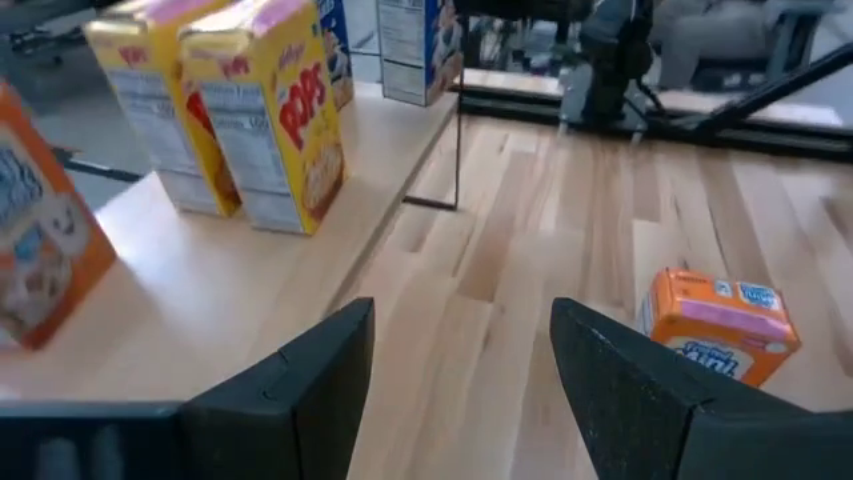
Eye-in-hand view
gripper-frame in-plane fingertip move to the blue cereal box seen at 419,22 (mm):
left by 18, up by 99
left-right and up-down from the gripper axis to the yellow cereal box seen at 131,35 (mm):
left by 159, up by 80
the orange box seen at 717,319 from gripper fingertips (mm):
221
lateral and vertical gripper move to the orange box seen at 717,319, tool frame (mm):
right by 162, down by 75
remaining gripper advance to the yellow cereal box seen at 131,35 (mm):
138
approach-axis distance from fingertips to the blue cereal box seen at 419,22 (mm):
243
